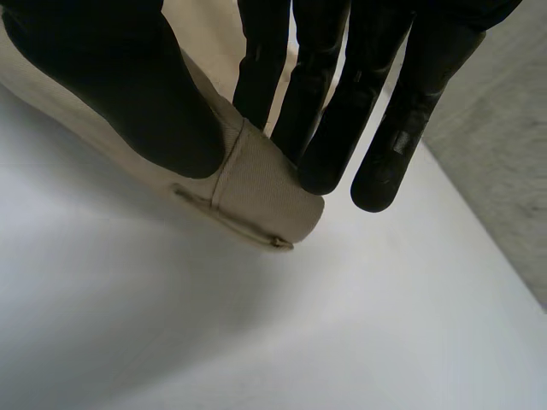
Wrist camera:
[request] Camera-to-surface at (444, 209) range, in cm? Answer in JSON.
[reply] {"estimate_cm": 50.7}
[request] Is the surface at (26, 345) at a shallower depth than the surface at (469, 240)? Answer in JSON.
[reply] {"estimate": true}
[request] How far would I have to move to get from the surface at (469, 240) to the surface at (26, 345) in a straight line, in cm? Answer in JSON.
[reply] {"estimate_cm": 53.7}
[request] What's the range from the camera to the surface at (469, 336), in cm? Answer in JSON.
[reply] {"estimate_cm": 32.1}
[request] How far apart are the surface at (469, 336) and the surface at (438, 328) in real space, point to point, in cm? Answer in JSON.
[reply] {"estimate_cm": 5.1}
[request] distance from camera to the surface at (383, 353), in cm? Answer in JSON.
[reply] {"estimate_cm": 23.6}
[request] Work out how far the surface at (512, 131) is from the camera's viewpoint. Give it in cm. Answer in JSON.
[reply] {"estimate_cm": 55.1}
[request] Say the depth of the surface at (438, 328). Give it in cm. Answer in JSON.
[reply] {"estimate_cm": 29.7}
